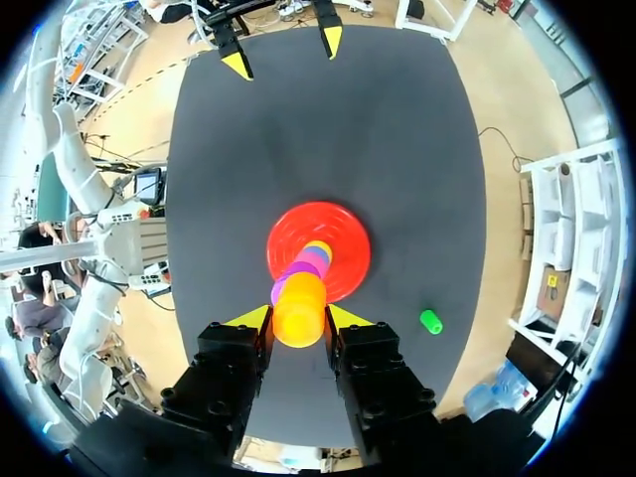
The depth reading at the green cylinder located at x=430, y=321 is 0.297 m.
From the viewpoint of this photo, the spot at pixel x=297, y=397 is 0.381 m away.
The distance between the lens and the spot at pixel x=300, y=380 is 0.376 m.
